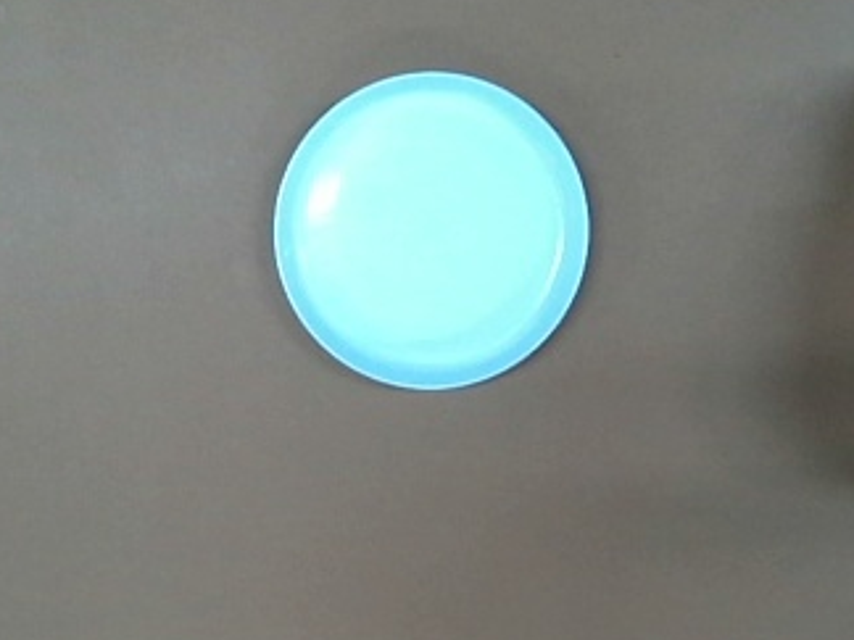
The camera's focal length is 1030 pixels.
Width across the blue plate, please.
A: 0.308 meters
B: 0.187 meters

B

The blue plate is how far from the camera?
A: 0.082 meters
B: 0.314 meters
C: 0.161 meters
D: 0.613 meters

D

